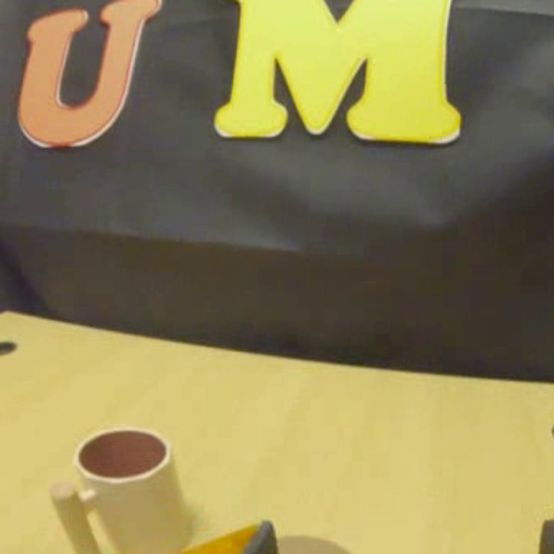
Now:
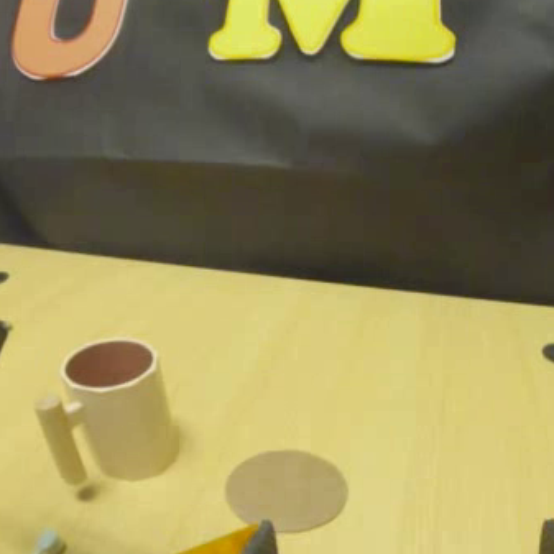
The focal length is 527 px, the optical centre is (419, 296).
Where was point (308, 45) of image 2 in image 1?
[314, 124]
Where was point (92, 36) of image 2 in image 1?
[99, 105]
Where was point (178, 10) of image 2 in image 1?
[184, 81]
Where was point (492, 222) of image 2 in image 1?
[500, 301]
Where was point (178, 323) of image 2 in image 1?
[189, 403]
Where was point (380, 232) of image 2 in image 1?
[389, 312]
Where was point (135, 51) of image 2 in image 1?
[141, 122]
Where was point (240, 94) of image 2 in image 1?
[248, 173]
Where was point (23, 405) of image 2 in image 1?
[37, 486]
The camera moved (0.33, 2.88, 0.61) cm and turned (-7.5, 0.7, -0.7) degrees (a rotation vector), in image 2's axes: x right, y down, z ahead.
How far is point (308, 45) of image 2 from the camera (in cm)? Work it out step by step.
In image 1: (314, 124)
Lens distortion: too large to triangulate
Estimated depth: about 60.0 cm
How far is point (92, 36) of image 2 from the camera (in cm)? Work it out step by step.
In image 1: (99, 105)
Lens distortion: too large to triangulate
Estimated depth: about 60.0 cm
